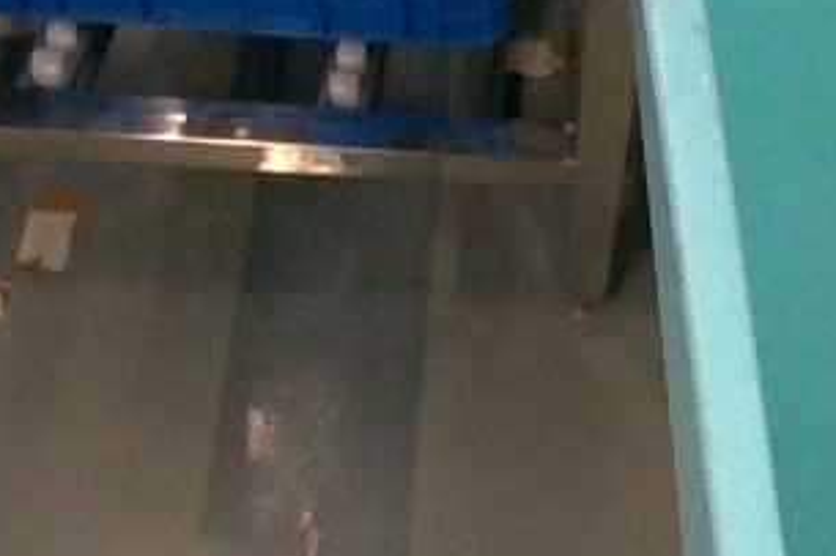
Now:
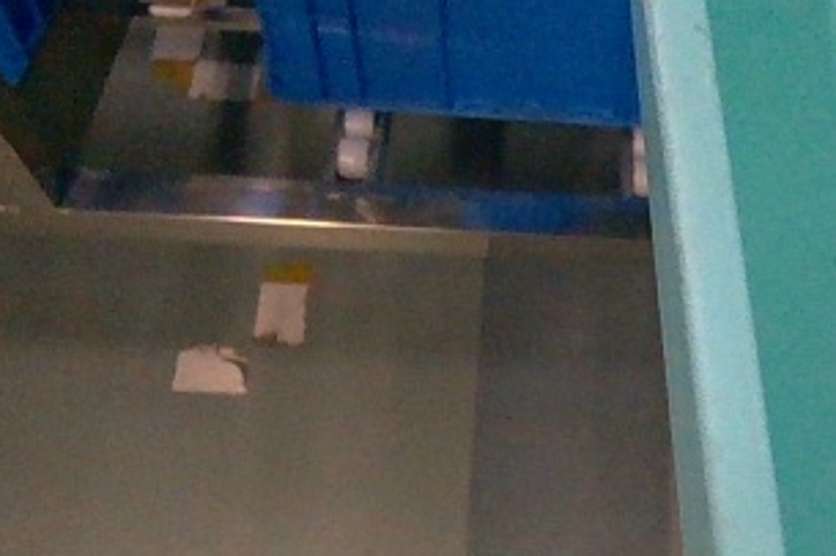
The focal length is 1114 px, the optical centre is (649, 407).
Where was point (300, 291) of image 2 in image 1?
[65, 219]
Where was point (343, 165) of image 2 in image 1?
[42, 74]
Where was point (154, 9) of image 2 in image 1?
out of view
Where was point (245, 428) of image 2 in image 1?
out of view
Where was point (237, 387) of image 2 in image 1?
out of view
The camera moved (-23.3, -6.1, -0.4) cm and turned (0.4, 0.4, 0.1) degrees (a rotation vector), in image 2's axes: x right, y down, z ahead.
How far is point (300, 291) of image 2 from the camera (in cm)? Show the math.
Same point in image 1: (65, 219)
Lens distortion: small
Without the rotation = (65, 219) rotated by (-0.4, -0.4, -0.1) degrees = (55, 227)
Disparity in x = 55 − 300 = -245 px
Pixels from centre = 55 − 649 = -594 px
Depth = (focal length × move right − pixels from centre × move ahead) / disparity = (1114 × (-23.3) − (-594) × (-0.4)) / (-245) = (-25956.2 − 237.6) / (-245) = -26193.8 / (-245) = 106.9 cm
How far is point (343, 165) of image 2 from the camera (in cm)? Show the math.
Same point in image 1: (42, 74)
Lens distortion: small
Without the rotation = (42, 74) rotated by (-0.4, -0.4, -0.1) degrees = (33, 82)
Disparity in x = 33 − 343 = -310 px
Pixels from centre = 33 − 649 = -616 px
Depth = (focal length × move right − pixels from centre × move ahead) / disparity = (1114 × (-23.3) − (-616) × (-0.4)) / (-310) = (-25956.2 − 246.4) / (-310) = -26202.6 / (-310) = 84.5 cm
